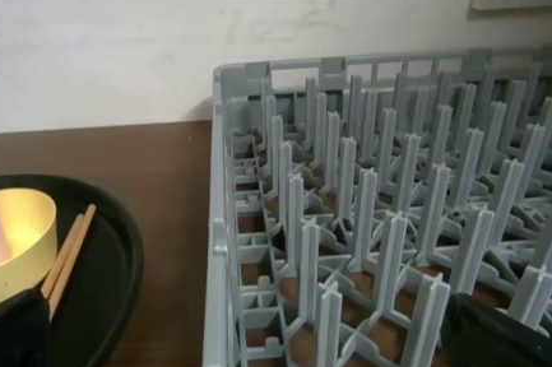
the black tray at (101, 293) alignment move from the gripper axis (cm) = left 11; down 16
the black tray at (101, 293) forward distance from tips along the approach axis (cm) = 18
